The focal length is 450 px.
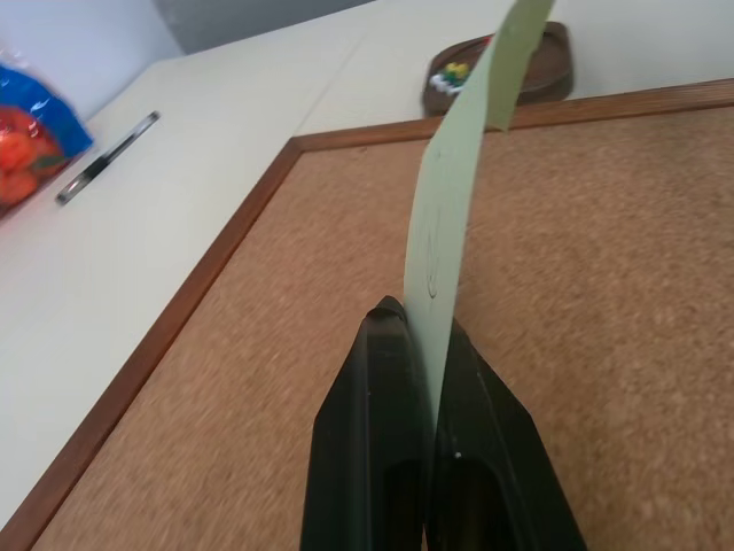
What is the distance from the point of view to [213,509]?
0.146 meters

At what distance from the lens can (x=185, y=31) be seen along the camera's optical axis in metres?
0.730

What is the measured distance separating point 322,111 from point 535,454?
0.338m

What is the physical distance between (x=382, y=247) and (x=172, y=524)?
131mm

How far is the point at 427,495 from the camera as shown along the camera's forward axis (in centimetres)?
6.2

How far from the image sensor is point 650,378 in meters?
0.125

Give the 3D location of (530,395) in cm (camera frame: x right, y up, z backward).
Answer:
(4.9, -3.5, -13.4)

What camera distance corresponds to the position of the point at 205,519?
14.5 centimetres

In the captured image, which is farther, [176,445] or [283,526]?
[176,445]

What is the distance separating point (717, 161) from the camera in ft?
0.555

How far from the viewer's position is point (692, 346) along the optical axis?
0.127 metres

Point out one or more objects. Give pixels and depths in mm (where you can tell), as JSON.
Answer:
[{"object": "thin green note", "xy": [447, 241]}, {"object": "tray", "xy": [552, 67], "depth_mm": 259}]

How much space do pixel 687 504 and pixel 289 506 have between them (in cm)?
10.5

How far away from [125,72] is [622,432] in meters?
0.775

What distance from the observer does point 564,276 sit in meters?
0.158

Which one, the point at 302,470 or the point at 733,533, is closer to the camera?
the point at 733,533

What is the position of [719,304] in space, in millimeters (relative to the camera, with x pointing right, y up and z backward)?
(105, -8, -132)

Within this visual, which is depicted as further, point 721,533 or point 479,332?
point 479,332
